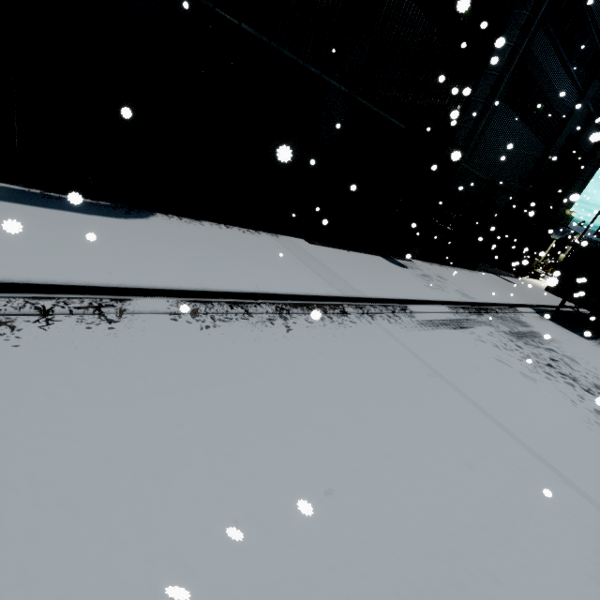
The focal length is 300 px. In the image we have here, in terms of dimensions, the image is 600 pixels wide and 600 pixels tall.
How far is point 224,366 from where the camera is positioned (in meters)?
4.18

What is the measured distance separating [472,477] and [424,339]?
153 inches

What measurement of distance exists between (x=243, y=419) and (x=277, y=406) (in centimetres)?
51

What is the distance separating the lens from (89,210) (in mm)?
6832

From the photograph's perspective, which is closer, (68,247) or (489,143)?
(68,247)

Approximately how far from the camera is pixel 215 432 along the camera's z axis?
322cm

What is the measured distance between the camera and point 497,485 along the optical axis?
3.92 meters

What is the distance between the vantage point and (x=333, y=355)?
5.36 meters

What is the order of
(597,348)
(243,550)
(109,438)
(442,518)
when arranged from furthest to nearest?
(597,348) → (442,518) → (109,438) → (243,550)

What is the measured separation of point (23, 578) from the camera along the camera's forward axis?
1.87 metres

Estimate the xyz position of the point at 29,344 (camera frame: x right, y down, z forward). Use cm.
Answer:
(-307, 51, 340)

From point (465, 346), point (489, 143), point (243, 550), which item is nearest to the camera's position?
point (243, 550)

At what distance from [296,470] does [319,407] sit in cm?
103

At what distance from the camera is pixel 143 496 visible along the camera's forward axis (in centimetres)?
248

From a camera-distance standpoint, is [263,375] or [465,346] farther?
[465,346]

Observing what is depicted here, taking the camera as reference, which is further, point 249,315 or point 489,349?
point 489,349

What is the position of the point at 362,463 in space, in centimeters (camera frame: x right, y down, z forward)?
(73, 191, 350)

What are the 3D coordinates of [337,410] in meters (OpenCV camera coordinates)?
(0.51, 1.52, 4.14)

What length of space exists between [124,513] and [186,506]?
0.46m

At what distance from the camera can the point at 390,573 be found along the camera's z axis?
2588 mm

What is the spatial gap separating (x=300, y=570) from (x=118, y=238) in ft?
20.3

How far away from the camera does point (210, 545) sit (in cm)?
233

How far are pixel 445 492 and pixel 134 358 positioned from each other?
4090 millimetres
